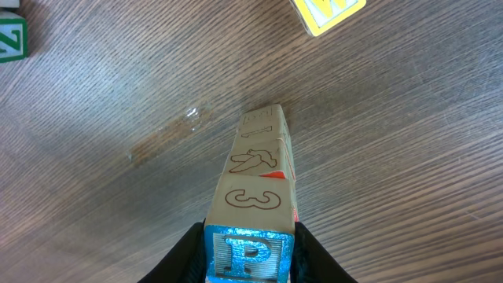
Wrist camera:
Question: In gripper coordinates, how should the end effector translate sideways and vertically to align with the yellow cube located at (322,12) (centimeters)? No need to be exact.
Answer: Move 4 centimeters right and 8 centimeters up.

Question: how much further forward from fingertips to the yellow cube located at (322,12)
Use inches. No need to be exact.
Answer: Estimated 3 inches.

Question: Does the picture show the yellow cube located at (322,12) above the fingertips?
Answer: Yes.

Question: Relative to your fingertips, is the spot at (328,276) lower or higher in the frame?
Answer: The spot at (328,276) is lower in the frame.

